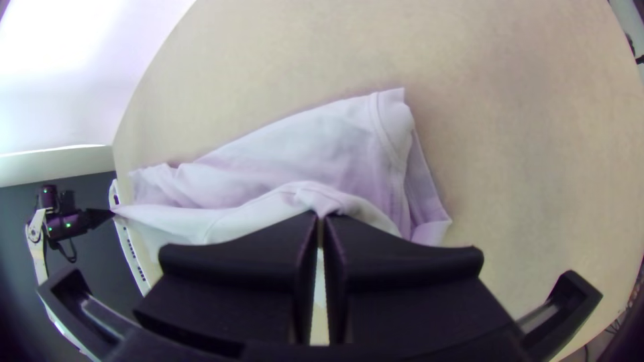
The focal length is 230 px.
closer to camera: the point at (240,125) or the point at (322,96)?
The point at (322,96)
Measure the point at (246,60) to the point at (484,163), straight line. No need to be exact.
Approximately 26 centimetres
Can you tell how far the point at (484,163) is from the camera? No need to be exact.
Approximately 15 centimetres
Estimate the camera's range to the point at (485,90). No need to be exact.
Approximately 14 centimetres
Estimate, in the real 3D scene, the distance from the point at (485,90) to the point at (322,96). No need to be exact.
Approximately 14 centimetres
